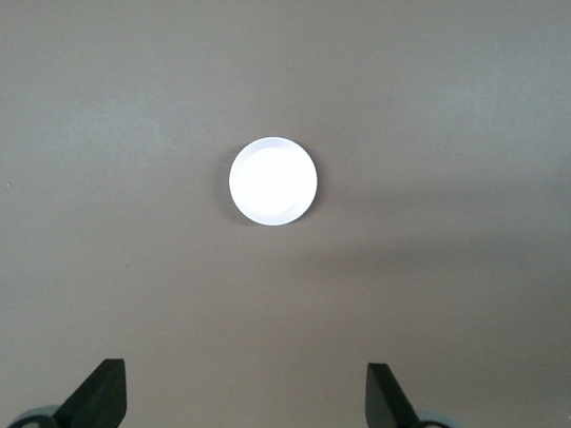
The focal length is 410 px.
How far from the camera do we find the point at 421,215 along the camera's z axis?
616mm

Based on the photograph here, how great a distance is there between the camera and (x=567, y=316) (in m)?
0.645

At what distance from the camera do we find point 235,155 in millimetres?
594

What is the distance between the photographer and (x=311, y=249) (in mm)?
616

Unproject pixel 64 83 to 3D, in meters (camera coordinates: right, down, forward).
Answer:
(-0.310, -0.183, 0.569)

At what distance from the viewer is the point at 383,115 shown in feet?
1.954

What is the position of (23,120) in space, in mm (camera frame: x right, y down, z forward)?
(-373, -133, 573)

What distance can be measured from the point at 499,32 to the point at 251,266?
48.4 centimetres

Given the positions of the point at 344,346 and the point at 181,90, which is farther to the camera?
the point at 344,346

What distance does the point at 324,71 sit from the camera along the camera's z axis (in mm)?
584

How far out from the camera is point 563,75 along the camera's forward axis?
23.59 inches

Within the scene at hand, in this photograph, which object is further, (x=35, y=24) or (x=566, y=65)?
(x=566, y=65)

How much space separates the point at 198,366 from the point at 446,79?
22.32 inches

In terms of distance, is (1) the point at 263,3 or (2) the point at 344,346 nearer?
(1) the point at 263,3

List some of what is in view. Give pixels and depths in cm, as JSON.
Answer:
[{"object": "white bowl", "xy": [272, 180], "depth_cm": 58.8}]

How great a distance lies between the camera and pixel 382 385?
0.129 meters

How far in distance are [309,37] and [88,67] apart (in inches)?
12.27

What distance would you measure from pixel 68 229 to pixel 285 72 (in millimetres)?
392
